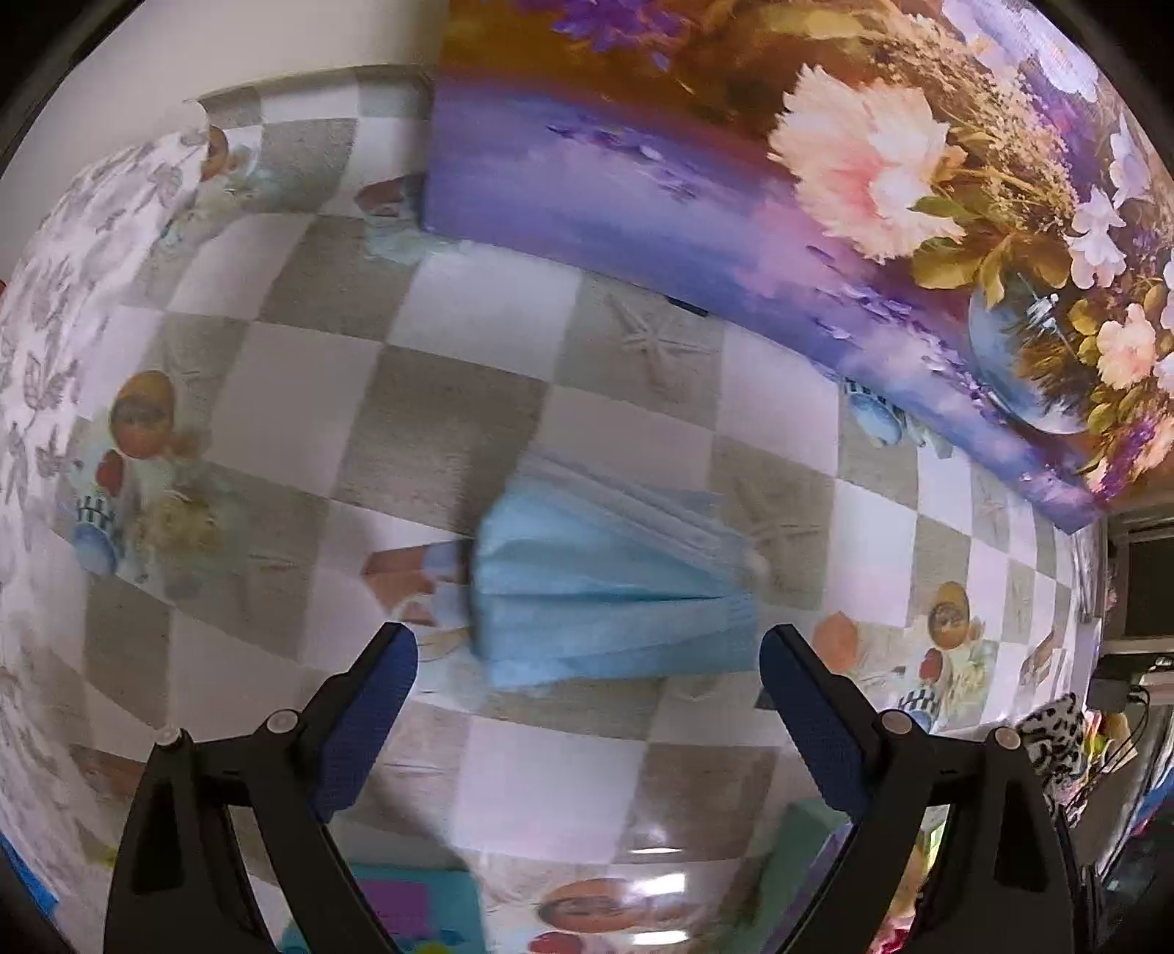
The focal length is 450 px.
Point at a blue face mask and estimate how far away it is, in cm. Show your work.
Pixel: (610, 588)
Edge pixels: (604, 476), (618, 678)
Size in pixels = √((618 − 604)² + (678 − 476)²) = 202 px
Physical size ≈ 6.3 cm
Distance = focal length × physical size / size in pixels = 450 × 6.3 / 202 = 14.0 cm
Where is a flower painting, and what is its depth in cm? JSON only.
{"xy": [844, 184], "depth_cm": 10.8}
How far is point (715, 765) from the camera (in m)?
0.16
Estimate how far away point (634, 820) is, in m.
0.15
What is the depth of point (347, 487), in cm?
14.4
